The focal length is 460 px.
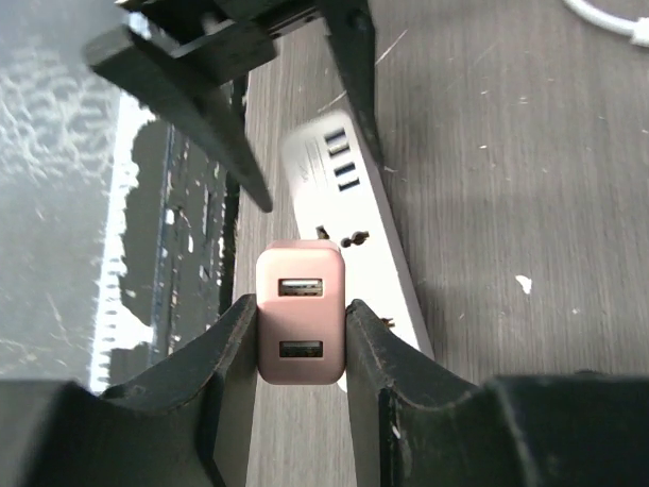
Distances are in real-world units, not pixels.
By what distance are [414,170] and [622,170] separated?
0.357 ft

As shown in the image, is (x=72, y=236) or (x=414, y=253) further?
(x=72, y=236)

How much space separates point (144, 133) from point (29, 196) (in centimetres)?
16.1

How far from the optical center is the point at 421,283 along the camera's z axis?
0.271m

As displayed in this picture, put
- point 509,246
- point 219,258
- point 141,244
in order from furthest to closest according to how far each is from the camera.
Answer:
1. point 141,244
2. point 219,258
3. point 509,246

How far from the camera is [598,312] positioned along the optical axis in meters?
0.231

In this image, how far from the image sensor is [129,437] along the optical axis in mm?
46

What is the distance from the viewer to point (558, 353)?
0.234 m

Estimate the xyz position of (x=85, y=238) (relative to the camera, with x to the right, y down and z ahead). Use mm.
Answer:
(-214, -4, 404)

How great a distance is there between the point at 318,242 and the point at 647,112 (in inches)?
8.18

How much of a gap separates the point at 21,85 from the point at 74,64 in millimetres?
90

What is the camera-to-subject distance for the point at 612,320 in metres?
0.228

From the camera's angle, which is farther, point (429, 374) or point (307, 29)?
point (307, 29)

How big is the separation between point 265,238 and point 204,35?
5.83 inches

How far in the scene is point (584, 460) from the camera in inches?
1.19

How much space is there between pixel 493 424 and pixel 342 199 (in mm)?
236

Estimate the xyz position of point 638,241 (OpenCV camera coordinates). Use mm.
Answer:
(155, -1, 230)

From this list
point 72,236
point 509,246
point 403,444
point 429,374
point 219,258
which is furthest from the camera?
point 72,236

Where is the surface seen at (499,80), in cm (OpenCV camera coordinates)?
(10.4, -9.7, 27.6)

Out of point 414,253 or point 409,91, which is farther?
point 409,91

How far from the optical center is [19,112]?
0.493 metres

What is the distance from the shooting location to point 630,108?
243 mm

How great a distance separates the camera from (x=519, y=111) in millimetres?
267
